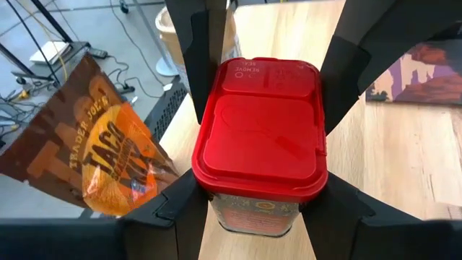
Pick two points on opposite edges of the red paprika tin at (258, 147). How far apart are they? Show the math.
True size ~ 4.4 cm
Opposite edges: (195, 147), (325, 147)
Apparent size = 325 - 195 = 130 px
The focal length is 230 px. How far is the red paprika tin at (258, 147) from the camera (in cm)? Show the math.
Depth = focal length * true size / apparent size = 230 * 4.4 / 130 = 7.8 cm
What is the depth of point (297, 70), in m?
0.095
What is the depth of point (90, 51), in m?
2.193
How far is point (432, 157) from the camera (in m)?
0.295
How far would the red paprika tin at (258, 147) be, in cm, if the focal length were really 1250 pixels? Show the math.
Depth = focal length * true size / apparent size = 1250 * 4.4 / 130 = 42.3 cm
